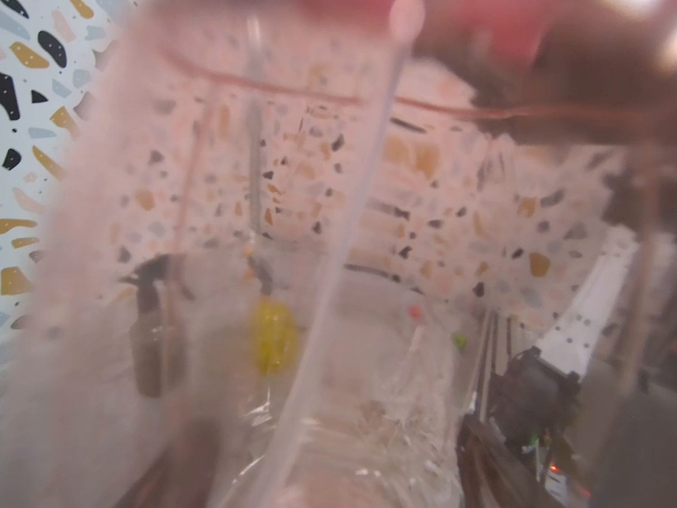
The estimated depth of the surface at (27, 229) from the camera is 470 mm.
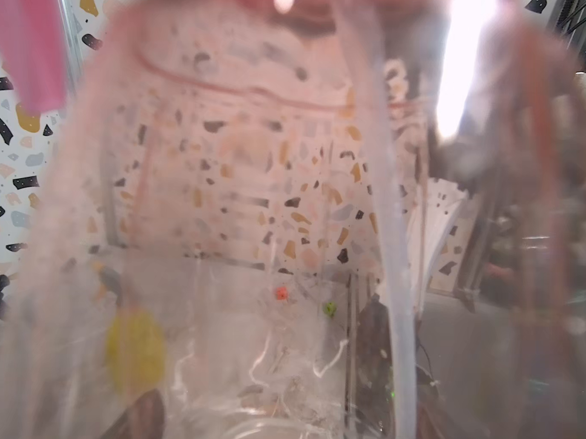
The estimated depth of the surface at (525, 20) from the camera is 541 mm.
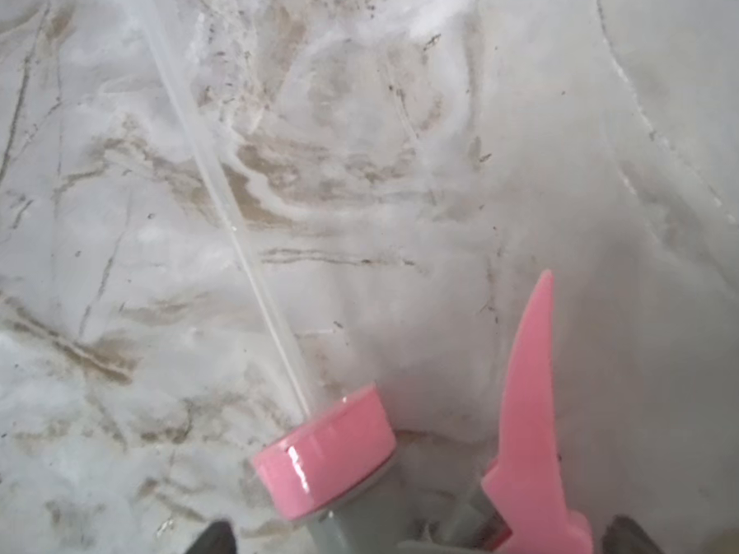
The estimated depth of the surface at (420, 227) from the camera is 149 mm.
